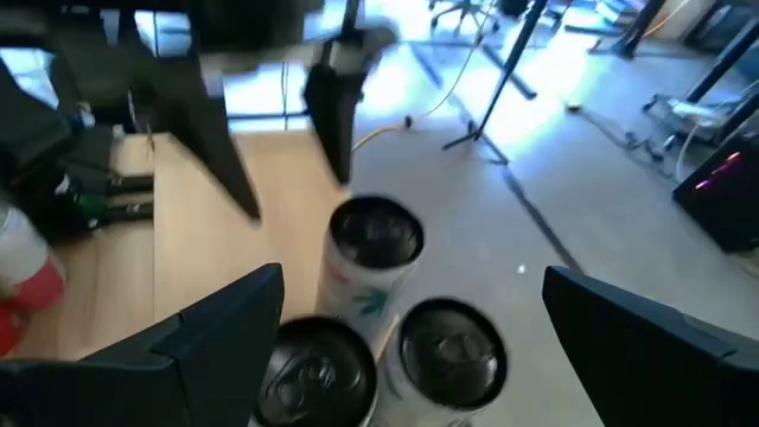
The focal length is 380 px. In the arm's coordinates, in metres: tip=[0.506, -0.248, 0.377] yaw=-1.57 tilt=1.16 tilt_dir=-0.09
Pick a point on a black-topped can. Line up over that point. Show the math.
Black-topped can: pixel (444, 362)
Spot straight below the gripper: (374, 379)
Error right in the picture ~ 0.032 m
Error up in the picture ~ 0.011 m
Picture right, in the arm's axes = (cos(yaw), sin(yaw)) = (cos(-1.57), sin(-1.57)) = (0.001, -1.000)
Picture up, in the arm's axes = (-sin(yaw), cos(yaw)) = (1.000, 0.001)
Move = error right * picture right + error up * picture up = 0.032 * (0.001, -1.000) + 0.011 * (1.000, 0.001) = (0.011, -0.032) m
New position = tip + move = (0.506, -0.248) + (0.011, -0.032) = (0.517, -0.280) m
Length of the move = sqrt(0.011**2 + (-0.032)**2) = 0.034 m
Lined up before moving (within 0.02 m)? 0.034 >= 0.02, so no
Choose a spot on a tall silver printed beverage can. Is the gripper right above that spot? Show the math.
Tall silver printed beverage can: pixel (375, 233)
Spot straight below the gripper: (374, 379)
Error right in the picture ~ -0.002 m
Error up in the picture ~ 0.080 m
Picture right, in the arm's axes = (cos(yaw), sin(yaw)) = (cos(-1.57), sin(-1.57)) = (0.001, -1.000)
Picture up, in the arm's axes = (-sin(yaw), cos(yaw)) = (1.000, 0.001)
Move = error right * picture right + error up * picture up = -0.002 * (0.001, -1.000) + 0.080 * (1.000, 0.001) = (0.080, 0.002) m
New position = tip + move = (0.506, -0.248) + (0.080, 0.002) = (0.586, -0.246) m
Length of the move = sqrt(0.080**2 + 0.002**2) = 0.080 m
Lined up (within 0.02 m)? 0.080 >= 0.02, so no
